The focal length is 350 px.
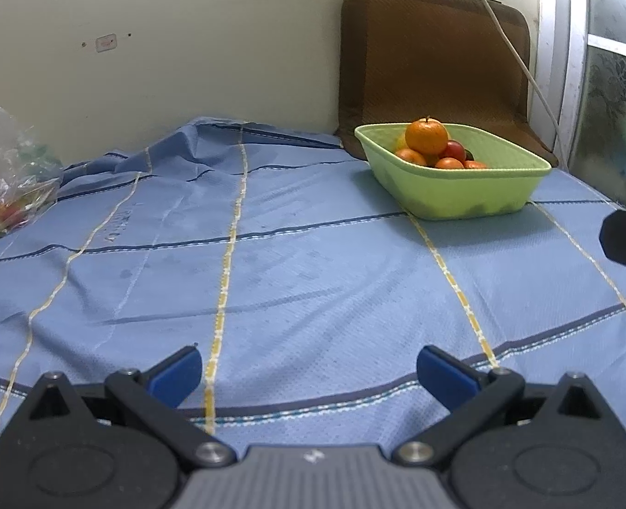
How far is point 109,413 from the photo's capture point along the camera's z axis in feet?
0.26

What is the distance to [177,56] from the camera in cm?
42.1

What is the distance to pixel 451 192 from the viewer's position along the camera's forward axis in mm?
268

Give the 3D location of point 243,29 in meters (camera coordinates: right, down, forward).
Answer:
(-0.102, -0.332, 0.418)

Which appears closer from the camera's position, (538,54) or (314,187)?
(314,187)

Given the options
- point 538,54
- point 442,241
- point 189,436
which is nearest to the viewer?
point 189,436

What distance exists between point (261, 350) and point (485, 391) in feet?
0.43

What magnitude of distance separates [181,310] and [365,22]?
46.1cm

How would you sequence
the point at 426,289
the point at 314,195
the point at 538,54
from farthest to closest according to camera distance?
the point at 538,54
the point at 314,195
the point at 426,289

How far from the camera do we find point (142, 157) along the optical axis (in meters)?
0.46

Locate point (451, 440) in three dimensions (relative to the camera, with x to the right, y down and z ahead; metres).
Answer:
(0.029, 0.039, 0.060)

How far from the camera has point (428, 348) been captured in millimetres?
130

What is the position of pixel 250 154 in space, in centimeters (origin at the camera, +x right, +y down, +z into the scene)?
(-8.5, -13.5, 44.7)

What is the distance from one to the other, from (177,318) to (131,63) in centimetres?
42.9

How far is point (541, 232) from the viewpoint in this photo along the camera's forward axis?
27.7cm

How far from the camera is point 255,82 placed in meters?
0.47

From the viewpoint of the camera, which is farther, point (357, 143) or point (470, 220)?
point (357, 143)

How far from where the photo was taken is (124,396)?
0.07 meters

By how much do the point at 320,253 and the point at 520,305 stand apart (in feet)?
0.50

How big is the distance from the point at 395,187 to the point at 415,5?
343 millimetres

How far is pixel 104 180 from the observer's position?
0.42 metres

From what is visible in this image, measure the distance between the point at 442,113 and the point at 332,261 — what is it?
0.42 meters
